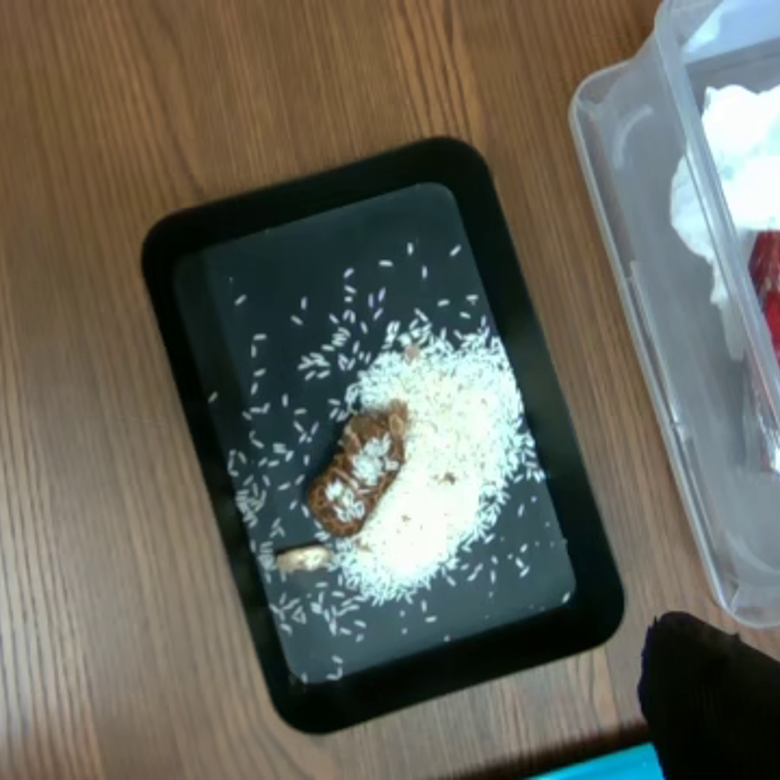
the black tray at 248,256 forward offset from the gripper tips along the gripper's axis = 0.32 metres
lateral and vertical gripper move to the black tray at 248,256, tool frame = Left by 0.04 metres / down by 0.03 metres
